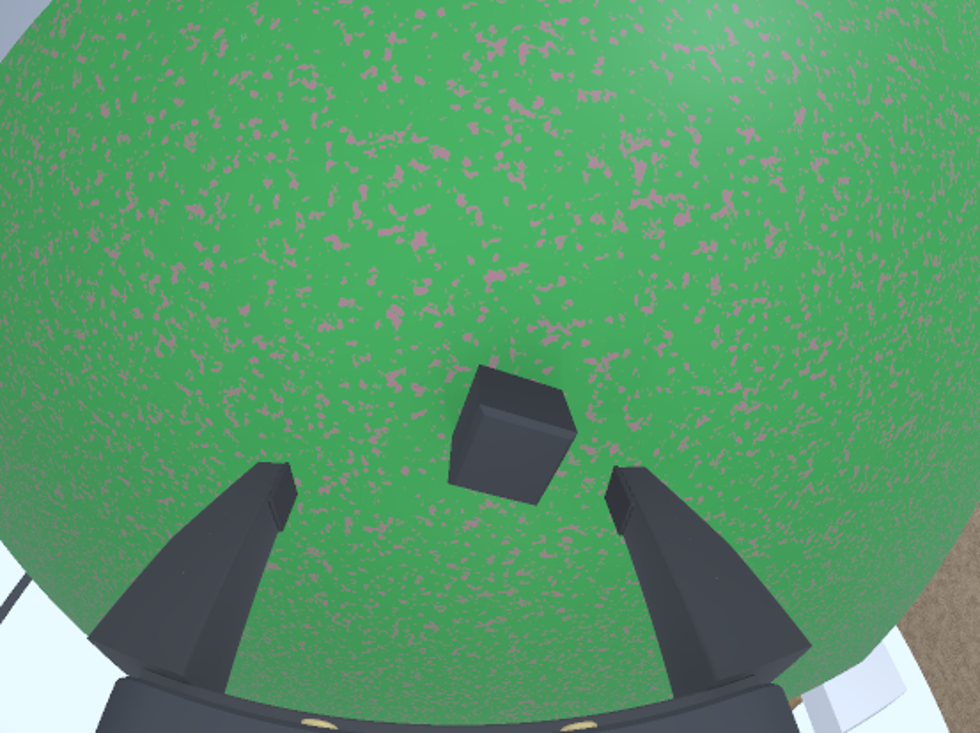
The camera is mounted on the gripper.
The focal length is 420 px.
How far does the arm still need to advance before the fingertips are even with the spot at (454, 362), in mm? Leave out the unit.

20

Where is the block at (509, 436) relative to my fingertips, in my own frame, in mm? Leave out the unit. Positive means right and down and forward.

+13, -19, -5

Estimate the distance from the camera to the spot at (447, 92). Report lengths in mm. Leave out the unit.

82

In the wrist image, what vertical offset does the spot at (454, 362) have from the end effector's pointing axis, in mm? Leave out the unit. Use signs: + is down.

-26

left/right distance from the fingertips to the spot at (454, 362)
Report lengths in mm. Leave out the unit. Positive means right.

+1

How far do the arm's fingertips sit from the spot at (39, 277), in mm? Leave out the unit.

176

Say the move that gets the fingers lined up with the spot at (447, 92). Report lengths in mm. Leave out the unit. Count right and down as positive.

-1, -96

